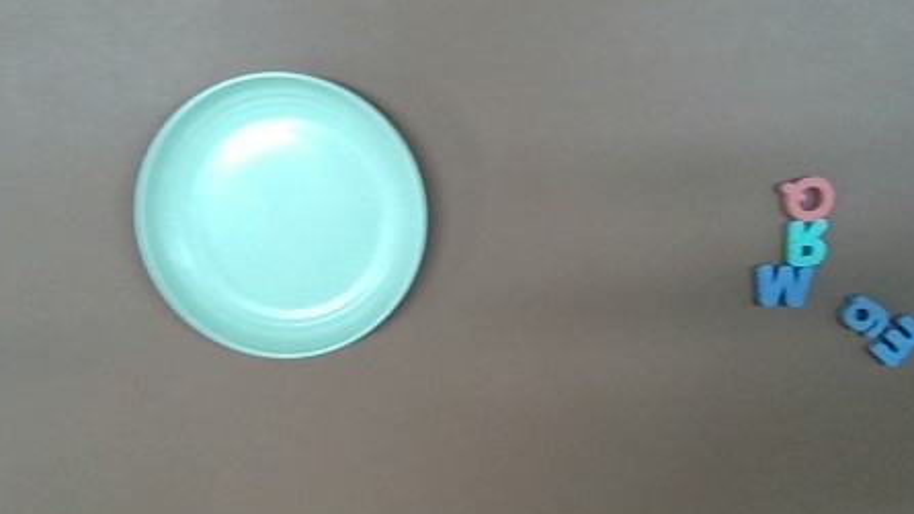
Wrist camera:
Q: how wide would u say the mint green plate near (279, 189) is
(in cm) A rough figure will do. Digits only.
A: 20
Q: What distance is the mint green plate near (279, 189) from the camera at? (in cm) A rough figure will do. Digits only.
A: 57
